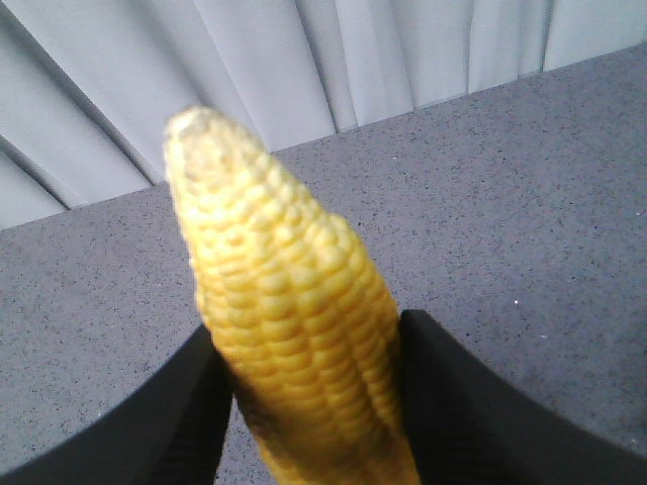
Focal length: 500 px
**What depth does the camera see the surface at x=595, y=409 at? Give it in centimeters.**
Around 38.8 cm.

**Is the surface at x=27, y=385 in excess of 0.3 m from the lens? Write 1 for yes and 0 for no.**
1

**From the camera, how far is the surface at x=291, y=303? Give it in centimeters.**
It's 9.3 cm away.

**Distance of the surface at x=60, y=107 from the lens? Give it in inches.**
Around 20.7 in.

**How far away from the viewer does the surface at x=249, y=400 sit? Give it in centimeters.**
That's 8.0 cm.

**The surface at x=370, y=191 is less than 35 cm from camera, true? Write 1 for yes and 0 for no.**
0

